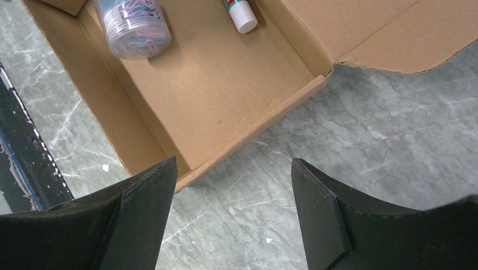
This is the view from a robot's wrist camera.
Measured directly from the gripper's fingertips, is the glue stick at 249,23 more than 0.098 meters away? Yes
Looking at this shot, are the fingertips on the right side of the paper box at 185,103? Yes
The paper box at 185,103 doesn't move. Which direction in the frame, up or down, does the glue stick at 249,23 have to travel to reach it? Down
